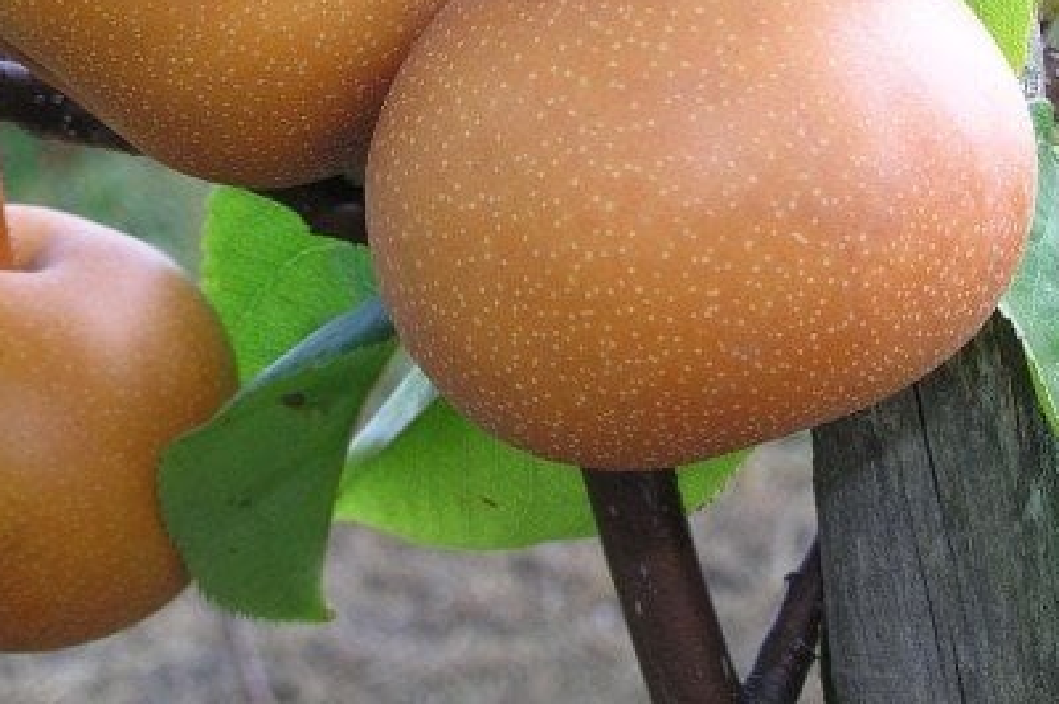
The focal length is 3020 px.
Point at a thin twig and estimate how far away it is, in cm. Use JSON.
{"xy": [9, 99], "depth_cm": 44.8}
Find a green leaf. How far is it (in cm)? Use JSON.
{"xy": [469, 480], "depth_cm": 49.9}
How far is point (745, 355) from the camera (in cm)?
34.0
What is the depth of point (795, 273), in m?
0.337
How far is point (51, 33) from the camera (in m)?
0.361
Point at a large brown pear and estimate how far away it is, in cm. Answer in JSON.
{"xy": [697, 186], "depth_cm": 33.6}
